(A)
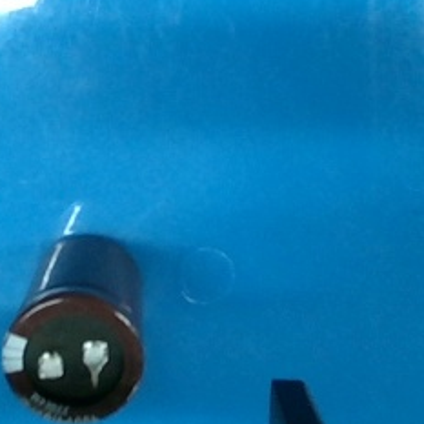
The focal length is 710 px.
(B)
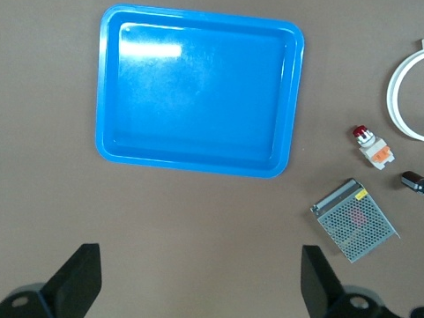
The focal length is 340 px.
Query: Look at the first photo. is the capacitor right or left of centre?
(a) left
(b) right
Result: (a)
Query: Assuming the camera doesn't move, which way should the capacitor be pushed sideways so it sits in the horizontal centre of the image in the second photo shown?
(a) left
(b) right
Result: (a)
